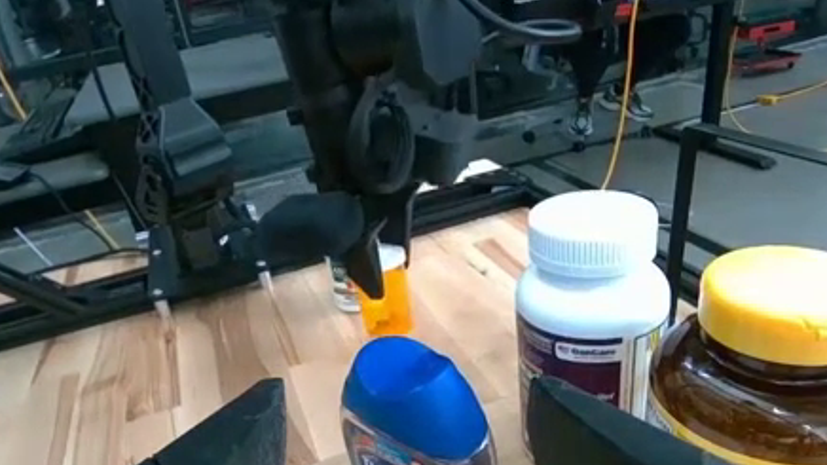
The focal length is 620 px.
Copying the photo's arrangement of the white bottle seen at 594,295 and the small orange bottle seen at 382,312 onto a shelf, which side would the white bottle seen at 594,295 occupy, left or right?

right

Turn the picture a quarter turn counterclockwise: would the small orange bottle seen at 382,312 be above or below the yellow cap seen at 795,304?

below

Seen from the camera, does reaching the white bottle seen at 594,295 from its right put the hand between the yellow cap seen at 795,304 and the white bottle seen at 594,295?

yes

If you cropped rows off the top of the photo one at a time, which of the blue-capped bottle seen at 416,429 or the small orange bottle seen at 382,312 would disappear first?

the small orange bottle

